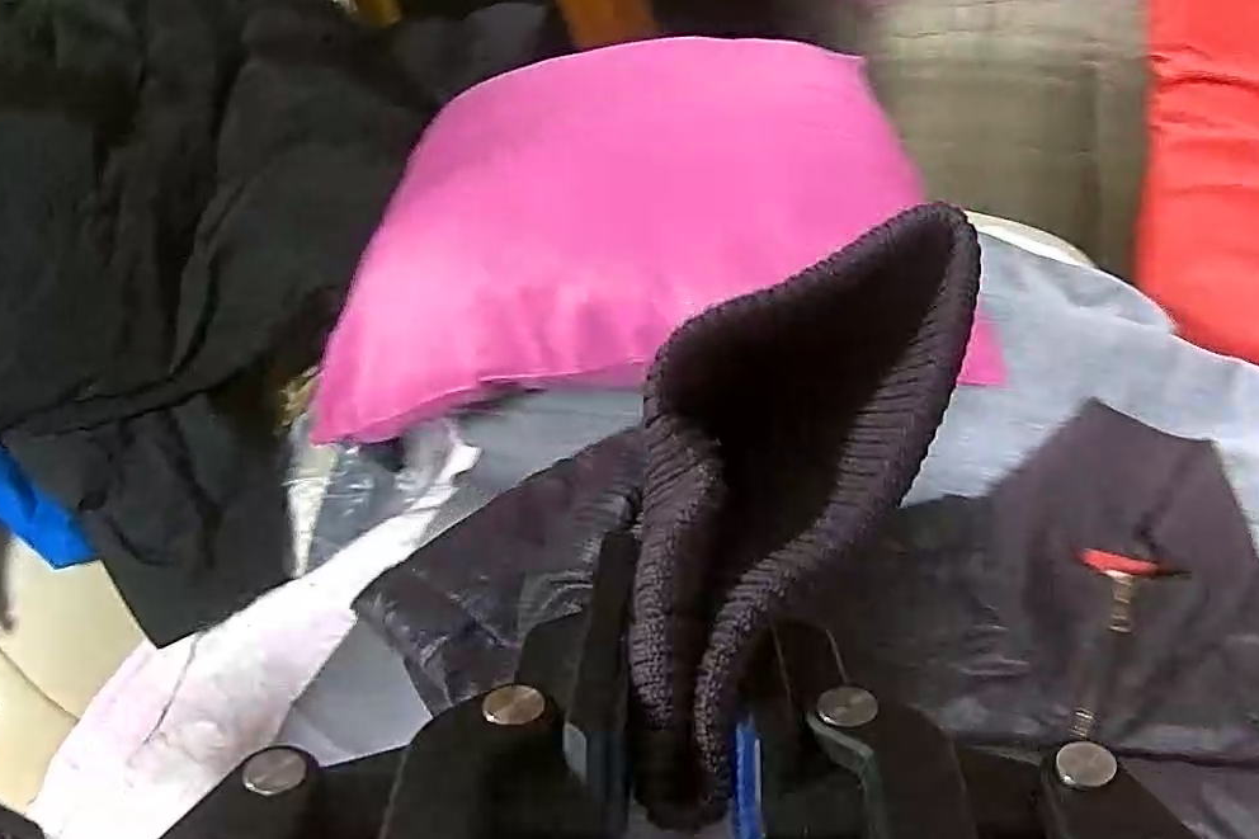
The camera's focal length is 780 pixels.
Input: If this photo were mirrored side-to-side, on which side of centre would the dark garment at <1249, 680> be: left or right? Return JSON.
Output: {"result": "left"}
Input: For someone behind the camera facing the same way, is the dark garment at <1249, 680> on their right-hand side? Return JSON.
Output: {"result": "yes"}
